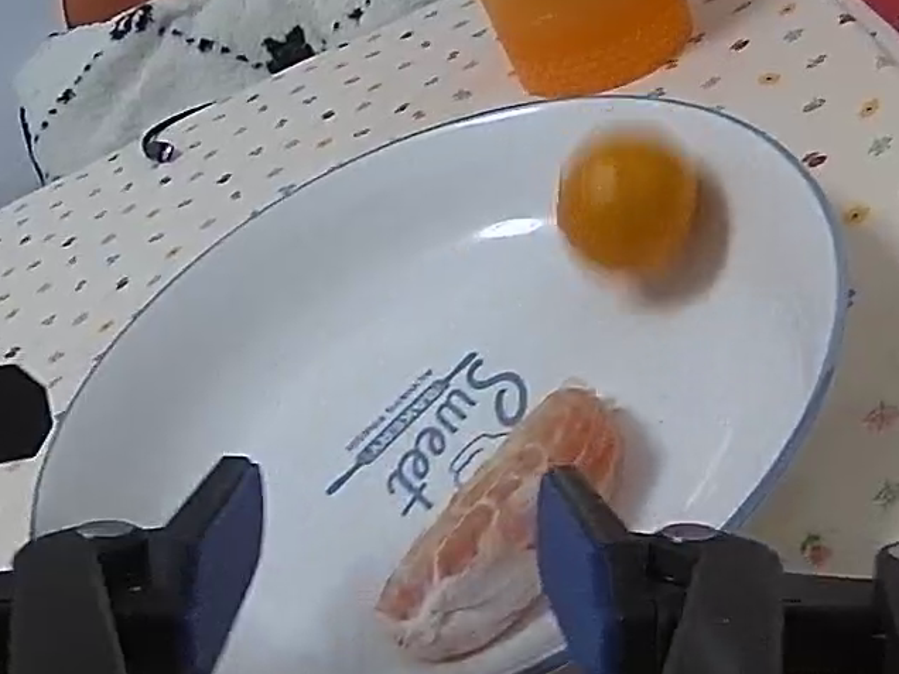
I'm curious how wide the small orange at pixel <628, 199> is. 3.6 cm.
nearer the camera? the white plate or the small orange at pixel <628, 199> The small orange.
